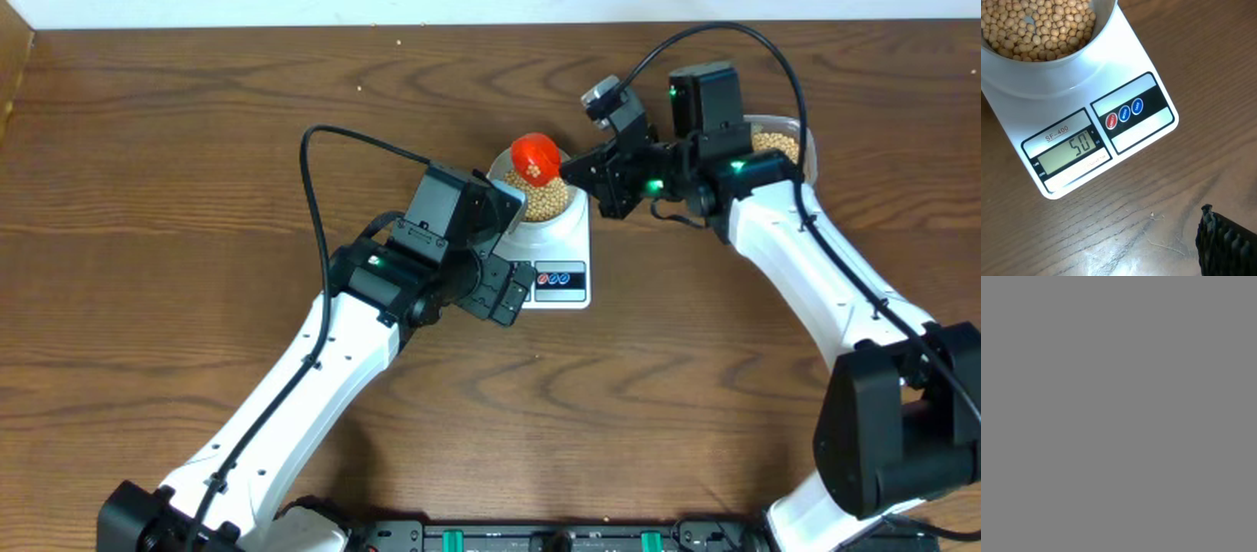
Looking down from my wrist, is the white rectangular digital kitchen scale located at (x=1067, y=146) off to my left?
yes

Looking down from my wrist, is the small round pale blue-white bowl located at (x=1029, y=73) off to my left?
yes

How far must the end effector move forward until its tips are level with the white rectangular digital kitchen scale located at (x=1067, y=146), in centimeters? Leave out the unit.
13

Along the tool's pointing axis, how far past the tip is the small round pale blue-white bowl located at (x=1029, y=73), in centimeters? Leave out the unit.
13

